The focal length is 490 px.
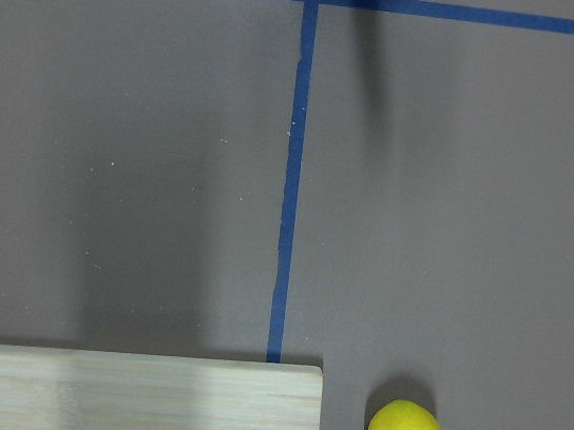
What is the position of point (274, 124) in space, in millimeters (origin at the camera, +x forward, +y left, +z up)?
(338, 8, 62)

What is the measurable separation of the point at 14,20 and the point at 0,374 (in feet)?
0.782

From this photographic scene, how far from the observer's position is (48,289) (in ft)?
1.132

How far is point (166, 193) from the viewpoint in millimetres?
341

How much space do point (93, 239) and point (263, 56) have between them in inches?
6.79

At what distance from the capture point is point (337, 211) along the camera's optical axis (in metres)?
0.341

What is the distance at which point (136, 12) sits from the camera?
0.333 m

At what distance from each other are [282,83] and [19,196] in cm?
19.6

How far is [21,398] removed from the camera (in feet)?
1.093

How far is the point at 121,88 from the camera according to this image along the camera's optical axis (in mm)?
336

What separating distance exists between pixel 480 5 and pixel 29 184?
0.334m

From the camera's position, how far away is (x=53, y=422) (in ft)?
1.095

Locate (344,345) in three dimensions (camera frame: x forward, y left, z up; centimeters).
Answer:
(34.5, -4.1, -9.3)

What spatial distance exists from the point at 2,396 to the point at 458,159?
35.0 centimetres

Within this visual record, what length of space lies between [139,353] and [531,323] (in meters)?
0.279

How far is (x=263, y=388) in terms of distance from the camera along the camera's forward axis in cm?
33.4

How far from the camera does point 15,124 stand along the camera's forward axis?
338mm

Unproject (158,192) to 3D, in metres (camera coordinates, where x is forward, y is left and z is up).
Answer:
(0.341, 0.088, 0.016)
